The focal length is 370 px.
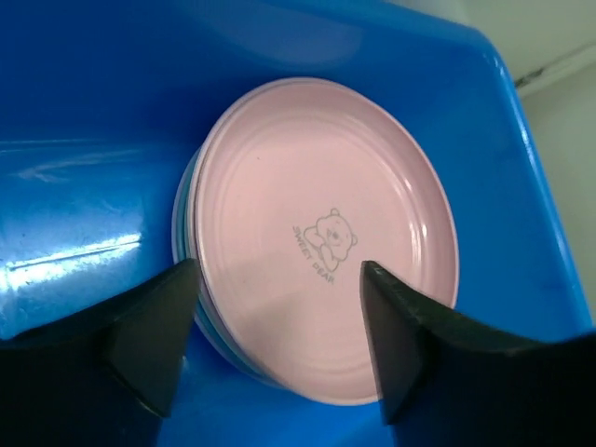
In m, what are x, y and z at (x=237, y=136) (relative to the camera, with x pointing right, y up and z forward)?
(-0.030, 0.050, 0.203)

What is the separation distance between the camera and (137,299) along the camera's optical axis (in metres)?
0.106

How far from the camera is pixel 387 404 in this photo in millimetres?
125

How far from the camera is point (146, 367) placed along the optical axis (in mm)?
110

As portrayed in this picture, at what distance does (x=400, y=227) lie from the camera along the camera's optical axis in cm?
27.5

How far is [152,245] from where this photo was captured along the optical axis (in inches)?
8.81

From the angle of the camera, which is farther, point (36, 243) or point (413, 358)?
point (36, 243)

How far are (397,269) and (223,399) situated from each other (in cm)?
14.7

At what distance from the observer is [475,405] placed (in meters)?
0.065

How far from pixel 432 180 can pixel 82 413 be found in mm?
262

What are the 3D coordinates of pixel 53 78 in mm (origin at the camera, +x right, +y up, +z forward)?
(-108, 68, 165)

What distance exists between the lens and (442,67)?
0.288m

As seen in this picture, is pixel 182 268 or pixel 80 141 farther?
pixel 80 141

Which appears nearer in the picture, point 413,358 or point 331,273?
point 413,358

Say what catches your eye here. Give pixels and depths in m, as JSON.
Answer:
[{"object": "pink plate", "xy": [326, 237], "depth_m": 0.239}, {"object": "bin", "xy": [85, 186], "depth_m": 0.209}]

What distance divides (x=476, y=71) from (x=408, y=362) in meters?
0.274

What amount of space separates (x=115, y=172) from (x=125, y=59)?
0.074 m

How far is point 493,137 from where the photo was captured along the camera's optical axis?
0.299 metres
